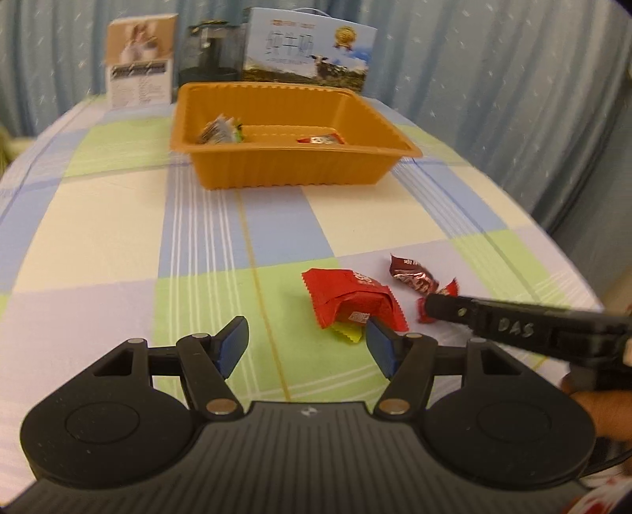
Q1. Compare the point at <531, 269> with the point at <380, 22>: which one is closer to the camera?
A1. point at <531, 269>

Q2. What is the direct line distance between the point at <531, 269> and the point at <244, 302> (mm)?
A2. 350

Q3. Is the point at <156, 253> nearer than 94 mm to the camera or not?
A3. No

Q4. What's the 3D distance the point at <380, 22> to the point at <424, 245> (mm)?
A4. 729

